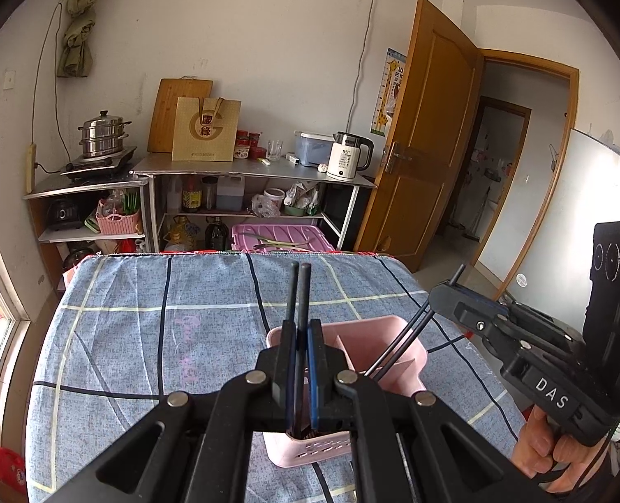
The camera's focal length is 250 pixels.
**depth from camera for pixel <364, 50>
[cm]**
124.2 cm

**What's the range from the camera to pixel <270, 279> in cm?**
46.7 cm

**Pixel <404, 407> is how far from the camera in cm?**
6.8 cm

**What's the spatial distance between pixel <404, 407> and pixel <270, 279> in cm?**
41.3 cm

